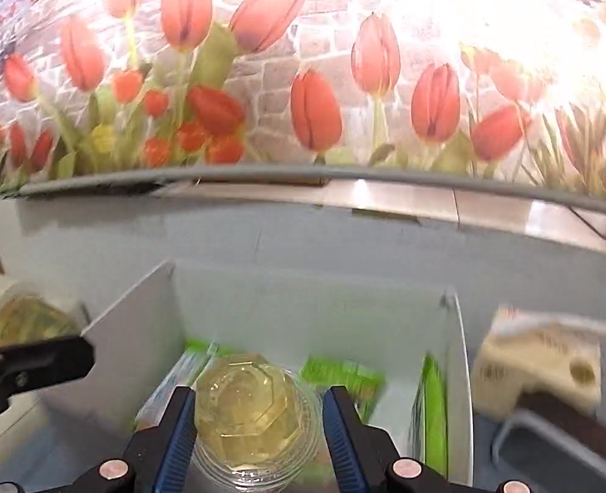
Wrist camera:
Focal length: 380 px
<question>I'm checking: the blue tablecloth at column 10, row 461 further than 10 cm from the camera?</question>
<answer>yes</answer>
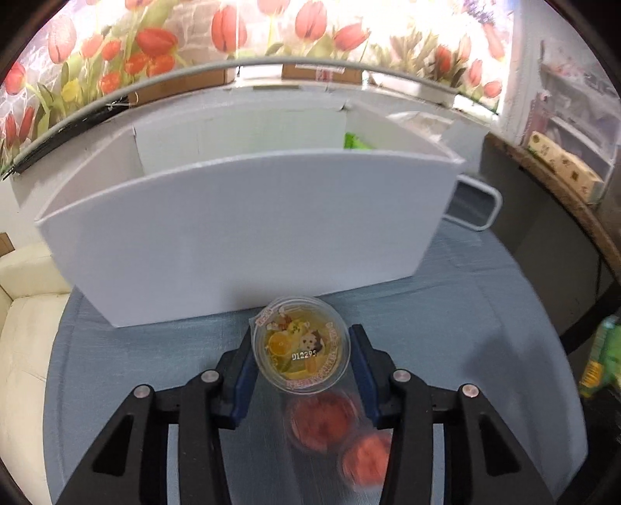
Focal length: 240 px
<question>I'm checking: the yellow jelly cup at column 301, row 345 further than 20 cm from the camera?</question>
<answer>no</answer>
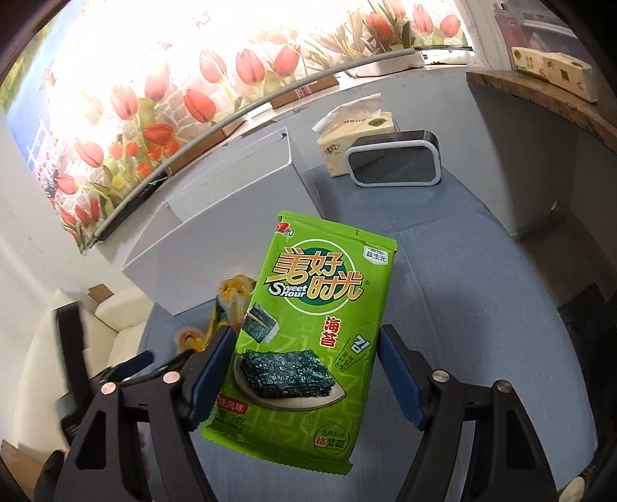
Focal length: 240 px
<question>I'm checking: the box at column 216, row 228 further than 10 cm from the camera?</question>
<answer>yes</answer>
